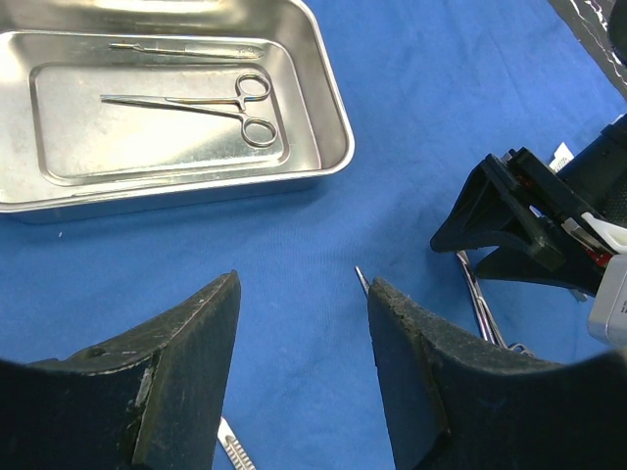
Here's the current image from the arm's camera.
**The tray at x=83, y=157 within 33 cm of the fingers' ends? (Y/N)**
Y.

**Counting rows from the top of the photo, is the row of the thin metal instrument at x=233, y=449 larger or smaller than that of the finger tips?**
The row number is larger for the thin metal instrument at x=233, y=449.

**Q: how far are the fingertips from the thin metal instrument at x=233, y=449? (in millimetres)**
143 mm away.

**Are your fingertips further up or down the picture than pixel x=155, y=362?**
The fingertips are further up in the picture.

